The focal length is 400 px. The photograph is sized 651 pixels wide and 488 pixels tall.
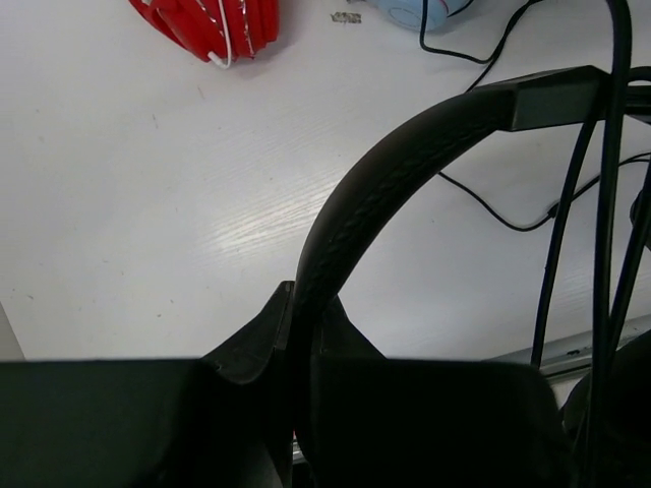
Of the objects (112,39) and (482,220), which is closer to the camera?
(482,220)

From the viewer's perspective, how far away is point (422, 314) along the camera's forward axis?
0.43m

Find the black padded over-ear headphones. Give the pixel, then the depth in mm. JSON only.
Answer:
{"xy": [407, 153], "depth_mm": 96}

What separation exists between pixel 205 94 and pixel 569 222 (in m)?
0.40

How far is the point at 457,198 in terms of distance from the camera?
408mm

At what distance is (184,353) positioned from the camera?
1.594 ft

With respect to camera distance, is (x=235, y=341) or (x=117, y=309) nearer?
(x=235, y=341)

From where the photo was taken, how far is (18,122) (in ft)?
1.58

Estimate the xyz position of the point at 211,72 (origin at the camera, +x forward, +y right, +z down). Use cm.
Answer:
(43.4, -12.5, -19.1)

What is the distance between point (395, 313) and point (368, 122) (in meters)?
0.20

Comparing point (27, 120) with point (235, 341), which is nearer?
point (235, 341)

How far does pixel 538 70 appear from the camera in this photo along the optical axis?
37.9cm

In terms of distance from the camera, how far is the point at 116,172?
46.8 centimetres

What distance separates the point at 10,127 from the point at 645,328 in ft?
2.45

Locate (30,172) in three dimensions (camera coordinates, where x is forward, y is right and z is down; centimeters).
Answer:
(48.8, -36.5, -9.3)

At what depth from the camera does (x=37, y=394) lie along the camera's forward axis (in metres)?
0.03

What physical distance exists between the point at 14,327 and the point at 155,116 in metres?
0.34

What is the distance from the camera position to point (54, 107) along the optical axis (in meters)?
0.47
